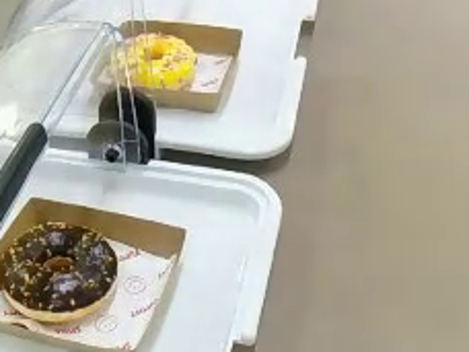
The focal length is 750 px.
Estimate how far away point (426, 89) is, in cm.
77.6
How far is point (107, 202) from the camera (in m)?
0.652
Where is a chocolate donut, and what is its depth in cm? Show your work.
Pixel: (60, 264)
Edges: (3, 259), (115, 278)
Size in the image = √((115 - 3)² + (278 - 259)²) = 114 px
True size ≈ 8.9 cm
Depth = focal length · true size / size in the image = 750 · 8.9 / 114 = 58.6 cm
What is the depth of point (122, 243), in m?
0.619
